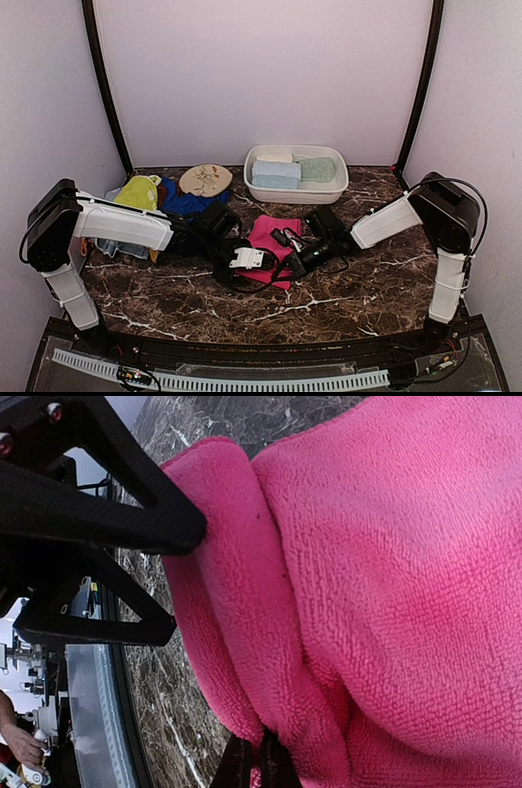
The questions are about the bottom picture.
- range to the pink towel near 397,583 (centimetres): 7.1
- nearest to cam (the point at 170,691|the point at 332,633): point at 332,633
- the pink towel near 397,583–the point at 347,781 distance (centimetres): 6.2
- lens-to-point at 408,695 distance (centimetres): 6.2
